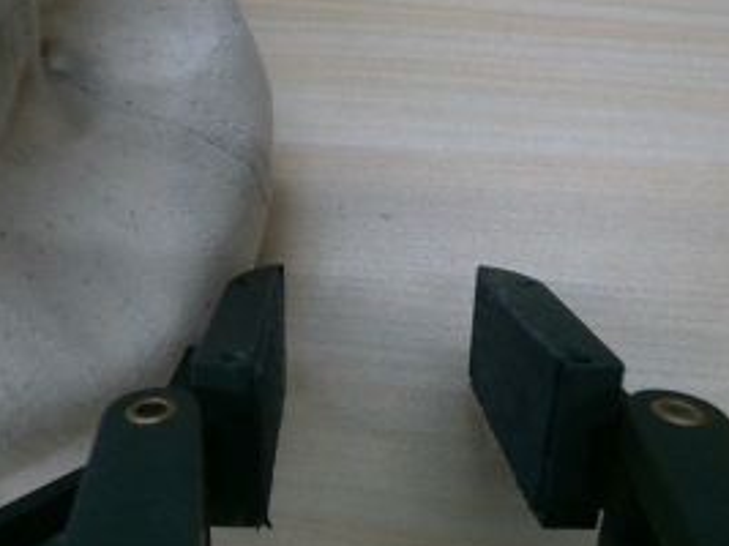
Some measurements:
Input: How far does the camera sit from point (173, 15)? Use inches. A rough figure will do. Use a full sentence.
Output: Along the camera's viewing axis, point (173, 15) is 4 in out.
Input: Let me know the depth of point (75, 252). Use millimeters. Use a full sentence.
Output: Along the camera's viewing axis, point (75, 252) is 82 mm out.
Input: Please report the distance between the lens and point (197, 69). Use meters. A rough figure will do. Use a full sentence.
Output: Measured from the camera, point (197, 69) is 0.10 m away.
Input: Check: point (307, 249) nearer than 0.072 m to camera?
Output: No.
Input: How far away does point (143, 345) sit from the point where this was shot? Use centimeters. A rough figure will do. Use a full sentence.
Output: Along the camera's viewing axis, point (143, 345) is 8 cm out.
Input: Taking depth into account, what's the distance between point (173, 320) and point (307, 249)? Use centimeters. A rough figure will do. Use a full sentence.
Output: The Euclidean distance from point (173, 320) to point (307, 249) measures 5 cm.
